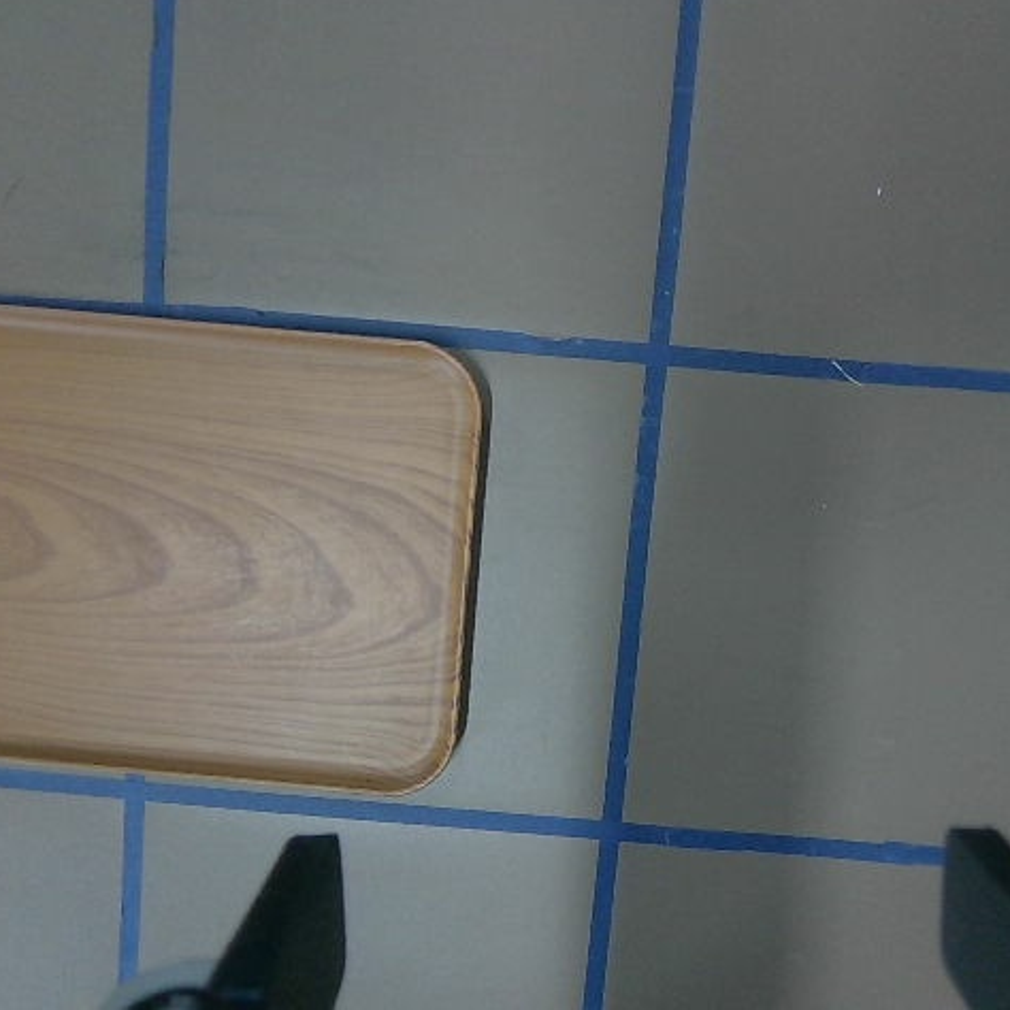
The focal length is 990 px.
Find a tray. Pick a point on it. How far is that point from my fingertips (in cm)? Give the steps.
Where the fingertips would meet: at (636, 856), depth ≈ 16.0 cm
Tray: at (171, 544), depth ≈ 48.7 cm
Ahead = object depth - fingertip depth = 48.7 - 16.0 = 32.7 cm
Right of the fingertips ≈ -20.3 cm
Down from the fingertips ≈ -3.7 cm
Distance = √(ahead² + right² + down²) = √(32.7² + (-20.3)² + (-3.7)²) = 38.7 cm
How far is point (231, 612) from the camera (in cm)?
49.0
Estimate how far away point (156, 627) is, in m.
0.49
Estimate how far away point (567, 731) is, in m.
0.50
